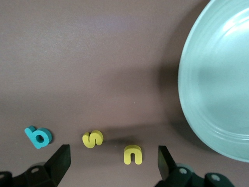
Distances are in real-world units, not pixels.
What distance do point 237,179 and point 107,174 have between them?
177 millimetres

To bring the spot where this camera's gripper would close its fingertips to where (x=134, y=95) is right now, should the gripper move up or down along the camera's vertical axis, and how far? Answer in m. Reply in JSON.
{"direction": "up", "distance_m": 0.058}

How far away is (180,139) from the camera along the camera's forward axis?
0.192 m

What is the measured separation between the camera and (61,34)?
0.169 m

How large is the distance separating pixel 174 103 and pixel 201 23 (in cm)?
8.9

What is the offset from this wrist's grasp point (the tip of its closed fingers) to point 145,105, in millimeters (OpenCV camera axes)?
(35, -46, 20)

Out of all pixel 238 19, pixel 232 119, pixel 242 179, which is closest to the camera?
pixel 238 19

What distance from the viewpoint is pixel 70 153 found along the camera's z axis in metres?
0.152

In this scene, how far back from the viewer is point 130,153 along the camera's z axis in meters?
0.193

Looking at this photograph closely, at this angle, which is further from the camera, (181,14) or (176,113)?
(176,113)

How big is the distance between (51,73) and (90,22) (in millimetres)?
76

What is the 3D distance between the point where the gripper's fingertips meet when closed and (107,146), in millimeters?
39

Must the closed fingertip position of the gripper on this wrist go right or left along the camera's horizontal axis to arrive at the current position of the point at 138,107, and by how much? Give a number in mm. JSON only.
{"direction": "right", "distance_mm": 26}

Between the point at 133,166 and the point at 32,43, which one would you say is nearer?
the point at 32,43

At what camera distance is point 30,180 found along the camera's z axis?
0.095 metres

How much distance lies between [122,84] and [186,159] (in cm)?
13.1

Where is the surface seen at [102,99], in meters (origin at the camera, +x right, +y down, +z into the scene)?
(-0.028, 0.006, 0.184)

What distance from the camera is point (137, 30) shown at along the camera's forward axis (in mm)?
164

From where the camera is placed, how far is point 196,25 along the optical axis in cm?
13.6

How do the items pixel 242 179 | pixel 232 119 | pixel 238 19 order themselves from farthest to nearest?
pixel 242 179 > pixel 232 119 > pixel 238 19

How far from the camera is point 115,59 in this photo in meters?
0.173

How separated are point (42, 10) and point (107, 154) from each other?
0.623 ft

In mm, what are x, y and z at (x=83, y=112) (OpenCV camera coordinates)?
(-53, 23, 189)

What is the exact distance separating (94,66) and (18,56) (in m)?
0.091

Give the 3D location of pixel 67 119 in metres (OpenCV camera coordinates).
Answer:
(-0.074, 0.032, 0.192)

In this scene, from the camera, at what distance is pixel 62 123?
194 mm
